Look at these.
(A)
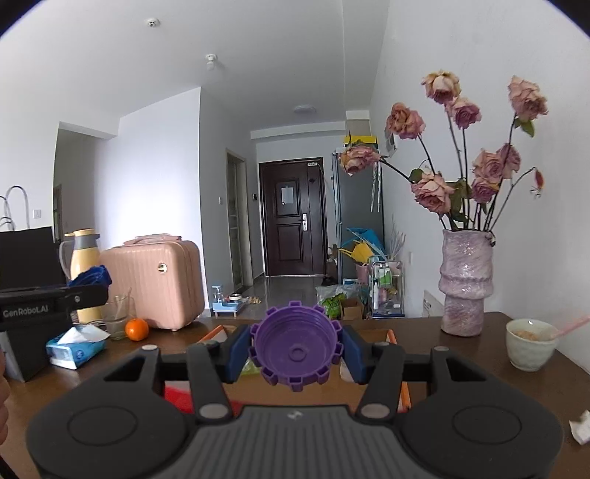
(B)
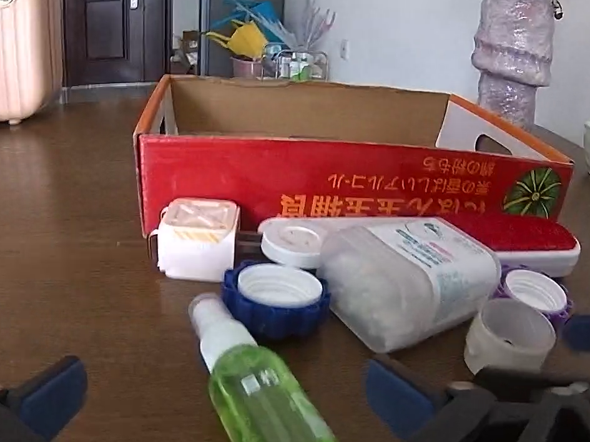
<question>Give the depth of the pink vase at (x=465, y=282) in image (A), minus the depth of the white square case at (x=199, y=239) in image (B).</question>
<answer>10.0in</answer>
